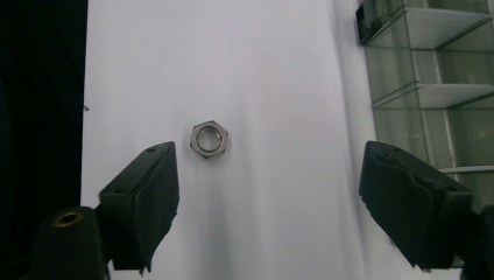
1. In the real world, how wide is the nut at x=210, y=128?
23 millimetres or so.
